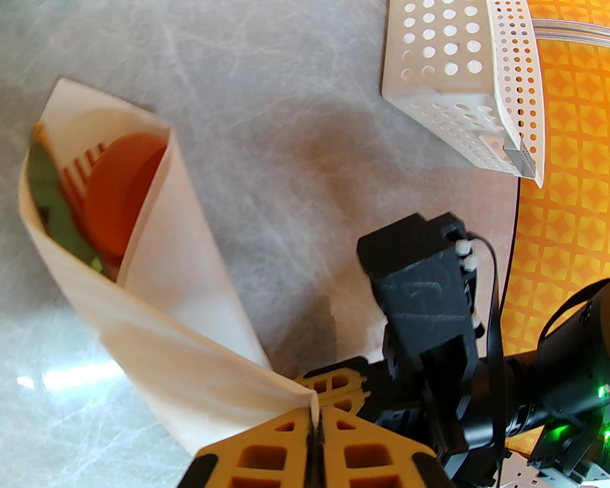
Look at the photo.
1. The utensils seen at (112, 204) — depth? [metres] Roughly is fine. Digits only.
0.09
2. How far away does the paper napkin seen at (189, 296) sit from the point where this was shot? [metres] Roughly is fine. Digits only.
0.12
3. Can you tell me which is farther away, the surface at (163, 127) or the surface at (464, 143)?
surface at (464, 143)
